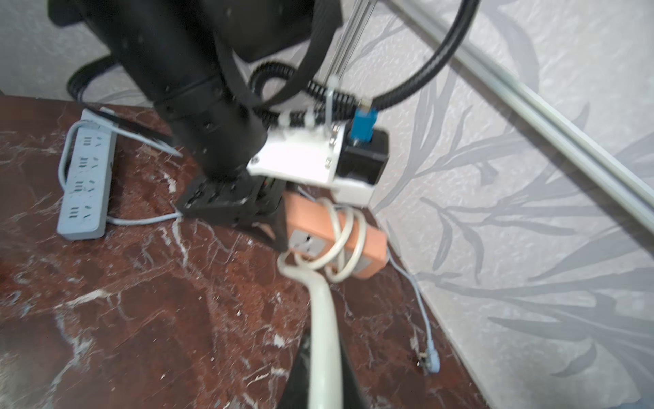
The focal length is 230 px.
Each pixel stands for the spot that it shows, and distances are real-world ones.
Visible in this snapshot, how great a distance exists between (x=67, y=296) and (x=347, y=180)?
0.400 meters

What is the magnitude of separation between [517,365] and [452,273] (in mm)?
192

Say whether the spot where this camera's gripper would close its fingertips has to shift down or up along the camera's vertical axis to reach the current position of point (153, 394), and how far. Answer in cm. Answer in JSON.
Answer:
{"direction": "down", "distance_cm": 16.9}

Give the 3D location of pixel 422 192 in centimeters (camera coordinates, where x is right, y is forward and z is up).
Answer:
(26.0, 57.8, 3.2)

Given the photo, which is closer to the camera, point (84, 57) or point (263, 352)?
point (263, 352)

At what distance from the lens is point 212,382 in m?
0.316

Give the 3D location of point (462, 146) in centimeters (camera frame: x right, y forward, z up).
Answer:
(30.9, 49.5, 12.0)

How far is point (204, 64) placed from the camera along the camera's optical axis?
5.03 inches

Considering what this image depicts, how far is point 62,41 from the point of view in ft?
1.399

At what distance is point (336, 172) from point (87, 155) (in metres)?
0.446

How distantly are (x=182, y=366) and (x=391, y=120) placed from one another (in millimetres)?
641

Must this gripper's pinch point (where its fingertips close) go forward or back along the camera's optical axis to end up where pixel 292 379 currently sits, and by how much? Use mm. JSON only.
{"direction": "back", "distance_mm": 28}

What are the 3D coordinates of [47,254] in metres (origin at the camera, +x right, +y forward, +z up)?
(-0.376, 0.316, -0.062)

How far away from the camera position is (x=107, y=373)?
279 millimetres

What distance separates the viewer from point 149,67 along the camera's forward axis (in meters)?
0.120

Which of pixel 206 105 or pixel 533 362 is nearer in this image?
pixel 206 105

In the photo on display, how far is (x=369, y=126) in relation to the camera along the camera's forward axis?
0.465ft

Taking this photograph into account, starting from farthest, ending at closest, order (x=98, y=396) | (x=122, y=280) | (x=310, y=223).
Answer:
1. (x=122, y=280)
2. (x=98, y=396)
3. (x=310, y=223)

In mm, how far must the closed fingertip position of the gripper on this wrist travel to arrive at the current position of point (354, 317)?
403

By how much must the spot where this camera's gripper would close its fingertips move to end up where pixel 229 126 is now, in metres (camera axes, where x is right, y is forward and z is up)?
(-0.058, 0.052, 0.098)

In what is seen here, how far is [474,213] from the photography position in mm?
494

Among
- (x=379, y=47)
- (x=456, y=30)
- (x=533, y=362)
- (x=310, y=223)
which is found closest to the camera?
(x=456, y=30)

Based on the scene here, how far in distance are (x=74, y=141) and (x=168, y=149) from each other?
14.1 centimetres

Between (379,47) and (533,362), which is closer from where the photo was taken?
(533,362)

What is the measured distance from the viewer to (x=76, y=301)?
0.303 metres

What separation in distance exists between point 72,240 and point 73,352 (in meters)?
0.147

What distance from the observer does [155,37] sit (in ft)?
0.372
